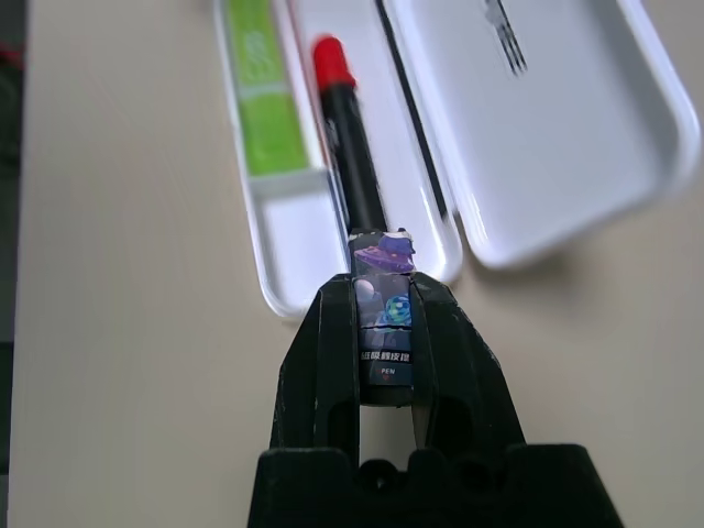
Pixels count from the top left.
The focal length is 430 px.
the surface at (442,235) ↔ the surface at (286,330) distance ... 81mm.
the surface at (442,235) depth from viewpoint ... 196mm.
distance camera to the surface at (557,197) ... 150mm.
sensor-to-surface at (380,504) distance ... 58mm.
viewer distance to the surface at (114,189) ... 196mm.
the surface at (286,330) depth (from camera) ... 184mm.
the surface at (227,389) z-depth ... 175mm.
